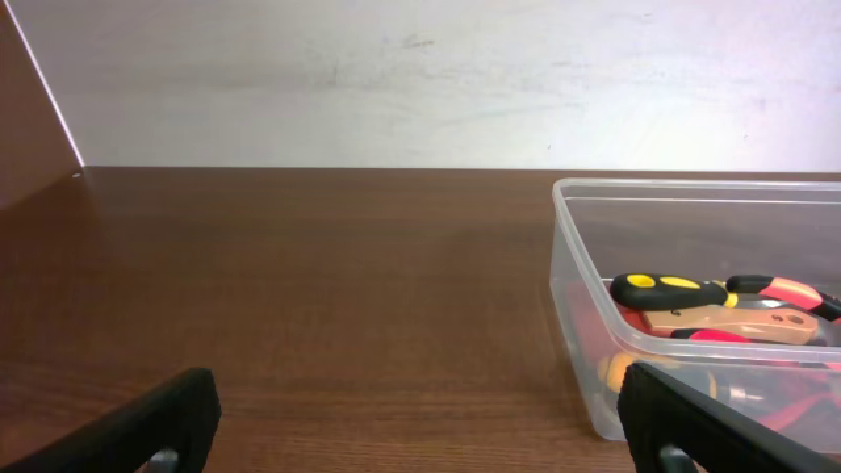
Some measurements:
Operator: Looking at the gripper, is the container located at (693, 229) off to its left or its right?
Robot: Right.
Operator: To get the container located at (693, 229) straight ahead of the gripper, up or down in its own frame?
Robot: Down.
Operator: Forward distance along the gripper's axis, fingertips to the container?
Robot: Around 275 millimeters.
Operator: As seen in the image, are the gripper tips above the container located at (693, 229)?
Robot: No.
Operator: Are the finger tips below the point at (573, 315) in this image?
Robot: Yes.
